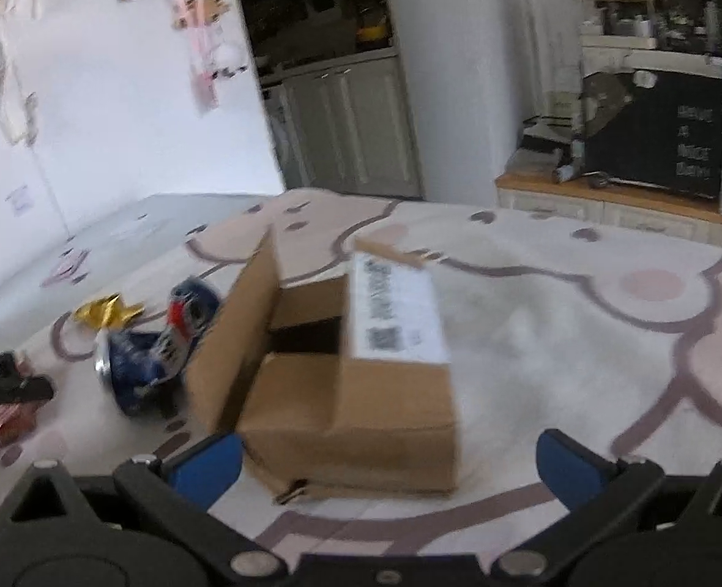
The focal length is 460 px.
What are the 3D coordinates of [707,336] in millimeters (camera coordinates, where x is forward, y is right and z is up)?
(216, 206, -23)

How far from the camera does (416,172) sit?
2277 millimetres

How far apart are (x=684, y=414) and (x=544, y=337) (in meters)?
0.10

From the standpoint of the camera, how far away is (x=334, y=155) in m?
2.60

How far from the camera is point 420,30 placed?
1.82m

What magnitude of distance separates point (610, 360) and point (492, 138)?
6.240ft

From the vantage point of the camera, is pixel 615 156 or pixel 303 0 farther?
pixel 303 0

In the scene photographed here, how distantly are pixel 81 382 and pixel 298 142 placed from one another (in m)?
2.63

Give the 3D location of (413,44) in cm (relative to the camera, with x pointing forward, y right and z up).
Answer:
(188.8, 22.5, 115.8)

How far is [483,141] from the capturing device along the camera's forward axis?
6.319 ft

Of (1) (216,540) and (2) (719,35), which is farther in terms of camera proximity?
(2) (719,35)

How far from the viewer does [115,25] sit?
793 mm

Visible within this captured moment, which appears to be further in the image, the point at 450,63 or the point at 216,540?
the point at 450,63

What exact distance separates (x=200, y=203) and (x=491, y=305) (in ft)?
1.90

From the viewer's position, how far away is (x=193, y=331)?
0.930 ft

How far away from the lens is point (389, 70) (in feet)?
6.74

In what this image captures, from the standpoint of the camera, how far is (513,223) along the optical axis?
392mm

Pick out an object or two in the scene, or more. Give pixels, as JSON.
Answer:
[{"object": "cardboard box", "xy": [346, 378]}]
